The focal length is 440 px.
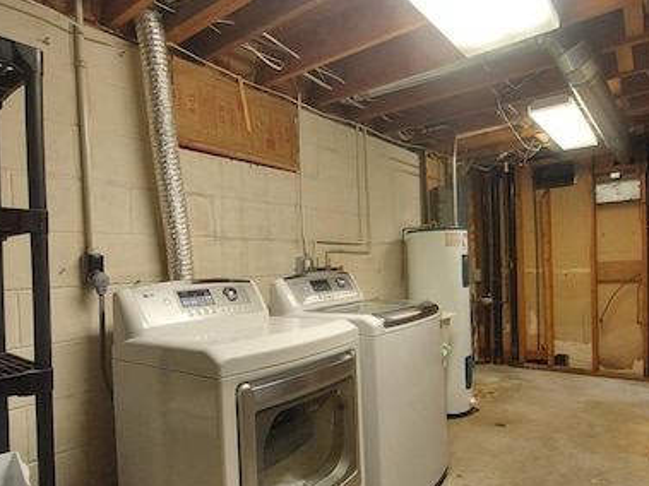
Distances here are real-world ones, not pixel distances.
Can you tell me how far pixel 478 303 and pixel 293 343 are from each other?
4.18 meters

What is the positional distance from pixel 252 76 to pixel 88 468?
6.89 ft

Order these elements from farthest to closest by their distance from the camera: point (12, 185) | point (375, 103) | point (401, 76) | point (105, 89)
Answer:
point (375, 103), point (401, 76), point (105, 89), point (12, 185)

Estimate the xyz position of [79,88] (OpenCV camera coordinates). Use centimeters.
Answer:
(-96, -60, 183)

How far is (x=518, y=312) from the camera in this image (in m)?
4.90

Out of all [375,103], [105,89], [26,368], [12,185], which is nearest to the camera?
[26,368]

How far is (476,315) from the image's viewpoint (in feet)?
16.7

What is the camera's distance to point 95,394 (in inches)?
69.3

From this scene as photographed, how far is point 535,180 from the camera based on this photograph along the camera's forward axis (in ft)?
16.0

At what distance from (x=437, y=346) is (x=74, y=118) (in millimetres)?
1957

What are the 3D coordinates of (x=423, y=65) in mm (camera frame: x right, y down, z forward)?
(557, -962, 2456)

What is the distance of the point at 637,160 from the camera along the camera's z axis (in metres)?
4.29

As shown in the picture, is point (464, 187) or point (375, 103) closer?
point (375, 103)

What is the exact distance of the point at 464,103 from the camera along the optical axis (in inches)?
131

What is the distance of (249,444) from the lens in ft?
4.05

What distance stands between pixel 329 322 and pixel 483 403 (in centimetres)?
257

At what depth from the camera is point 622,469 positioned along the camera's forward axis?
2320 mm

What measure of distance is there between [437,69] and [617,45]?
90cm

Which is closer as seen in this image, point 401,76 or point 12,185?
point 12,185

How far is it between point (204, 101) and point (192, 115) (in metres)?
0.12

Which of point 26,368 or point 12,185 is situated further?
point 12,185

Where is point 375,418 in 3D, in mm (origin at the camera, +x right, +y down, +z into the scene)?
(232, 783, 1864)

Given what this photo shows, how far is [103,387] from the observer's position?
1.78m
